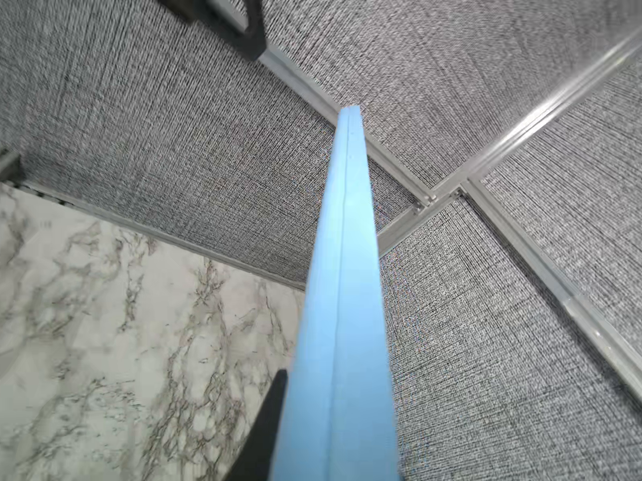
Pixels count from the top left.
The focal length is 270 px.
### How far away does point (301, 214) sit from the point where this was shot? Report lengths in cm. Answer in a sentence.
From the lens, point (301, 214) is about 65.1 centimeters away.

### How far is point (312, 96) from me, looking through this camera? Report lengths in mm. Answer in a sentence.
Relative to the camera, point (312, 96) sits at a depth of 435 millimeters.

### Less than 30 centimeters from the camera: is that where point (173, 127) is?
No

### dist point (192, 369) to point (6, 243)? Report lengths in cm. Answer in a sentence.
As the crow flies, point (192, 369) to point (6, 243) is 31.1 centimeters.

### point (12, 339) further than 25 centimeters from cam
Yes

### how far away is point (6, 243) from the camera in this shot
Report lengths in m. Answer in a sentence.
The camera is separated from point (6, 243) by 0.359 meters.

